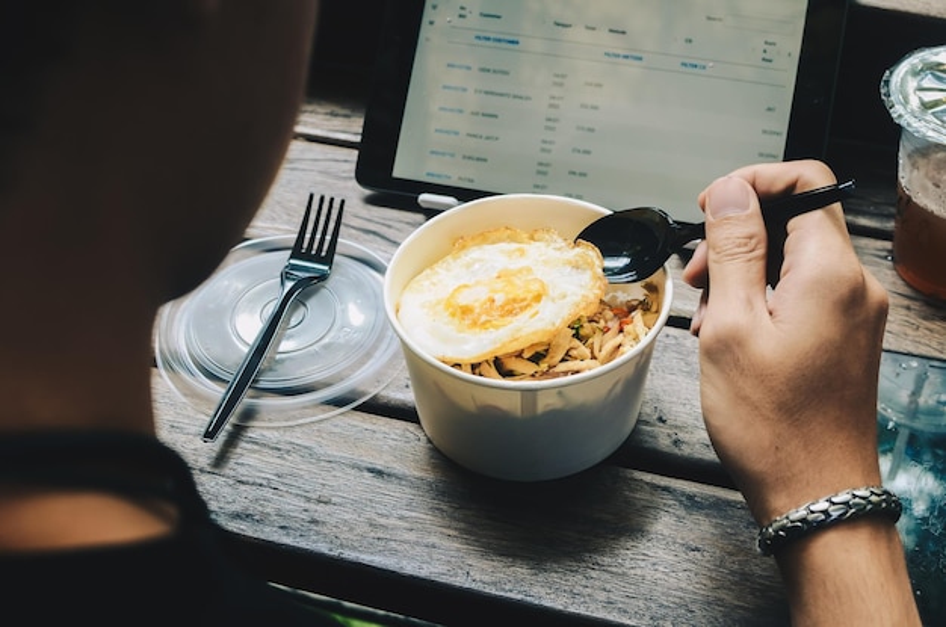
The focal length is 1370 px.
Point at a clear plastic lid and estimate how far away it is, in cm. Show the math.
Location: (307, 348)
Edge pixels: (156, 348), (392, 330)
Apparent size = √((392 − 156)² + (348 − 330)²) = 237 px
Actual size ≈ 13.1 cm
Depth = focal length × actual size / apparent size = 1370 × 13.1 / 237 = 75.7 cm
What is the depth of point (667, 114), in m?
0.832
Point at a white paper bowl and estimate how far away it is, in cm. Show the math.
Location: (520, 405)
Edge pixels: (460, 206), (562, 475)
Apparent size = √((562 − 460)² + (475 − 206)²) = 288 px
Actual size ≈ 13.9 cm
Depth = focal length × actual size / apparent size = 1370 × 13.9 / 288 = 66.1 cm
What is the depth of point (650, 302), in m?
0.703
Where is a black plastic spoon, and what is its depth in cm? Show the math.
Location: (667, 236)
Edge pixels: (582, 239), (851, 191)
Apparent size = √((851 − 582)² + (239 − 191)²) = 273 px
Actual size ≈ 14.3 cm
Depth = focal length × actual size / apparent size = 1370 × 14.3 / 273 = 71.8 cm
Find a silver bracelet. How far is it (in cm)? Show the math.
Location: (828, 515)
Edge pixels: (759, 537), (895, 494)
Apparent size = √((895 − 759)² + (537 − 494)²) = 143 px
Actual size ≈ 6.4 cm
Depth = focal length × actual size / apparent size = 1370 × 6.4 / 143 = 61.3 cm
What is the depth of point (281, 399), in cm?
72.7
